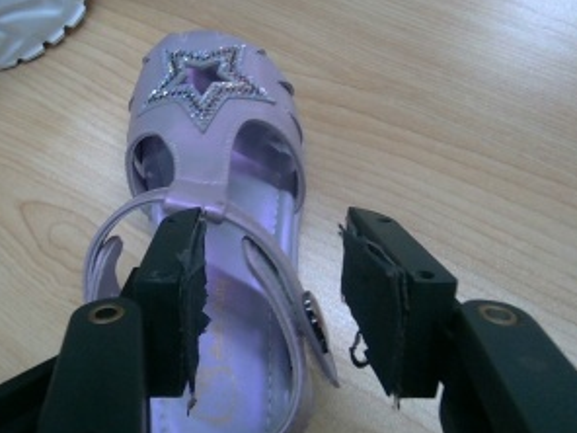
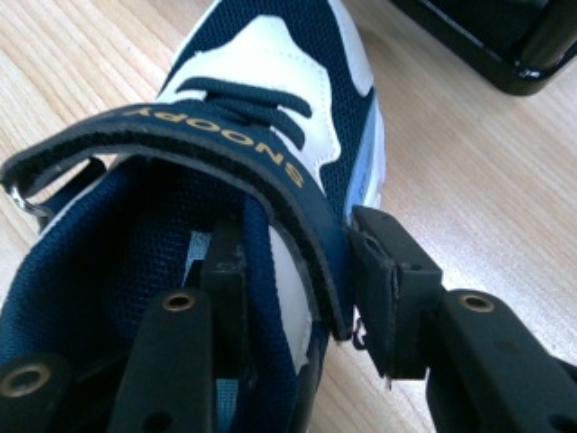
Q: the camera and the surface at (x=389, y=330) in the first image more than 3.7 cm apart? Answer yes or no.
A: Yes
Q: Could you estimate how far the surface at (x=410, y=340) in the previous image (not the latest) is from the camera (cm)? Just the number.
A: 7.7
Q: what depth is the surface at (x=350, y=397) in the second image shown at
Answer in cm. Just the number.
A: 14.9
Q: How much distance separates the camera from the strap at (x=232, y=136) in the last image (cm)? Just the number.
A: 8.7
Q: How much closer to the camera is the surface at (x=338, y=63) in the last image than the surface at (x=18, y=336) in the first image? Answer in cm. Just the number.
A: 2.5
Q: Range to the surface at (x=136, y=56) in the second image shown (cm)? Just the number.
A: 19.6
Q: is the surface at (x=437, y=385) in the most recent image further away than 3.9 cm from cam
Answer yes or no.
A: Yes
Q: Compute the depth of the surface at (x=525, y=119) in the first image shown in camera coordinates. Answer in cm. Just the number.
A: 20.3
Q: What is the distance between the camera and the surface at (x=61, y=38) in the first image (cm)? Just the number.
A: 22.0
